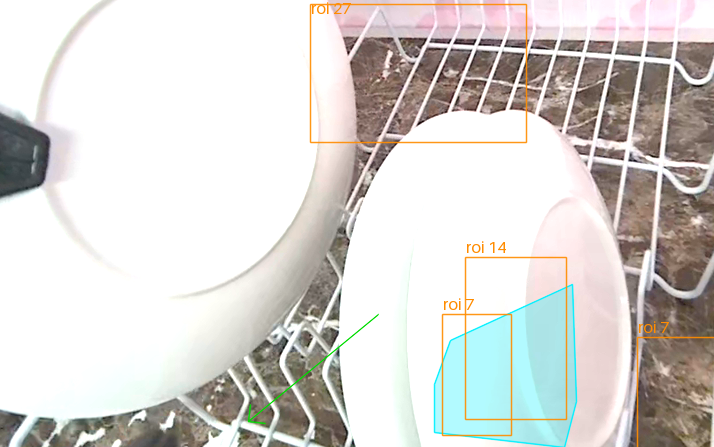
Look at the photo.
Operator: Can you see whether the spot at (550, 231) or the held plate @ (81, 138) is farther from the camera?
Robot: spot at (550, 231)
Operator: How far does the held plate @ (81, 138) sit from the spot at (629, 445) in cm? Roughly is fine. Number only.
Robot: 31
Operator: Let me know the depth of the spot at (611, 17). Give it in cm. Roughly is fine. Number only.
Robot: 52
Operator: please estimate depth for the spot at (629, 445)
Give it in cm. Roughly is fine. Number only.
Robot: 34
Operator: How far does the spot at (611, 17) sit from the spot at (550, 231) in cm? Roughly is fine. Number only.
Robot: 36
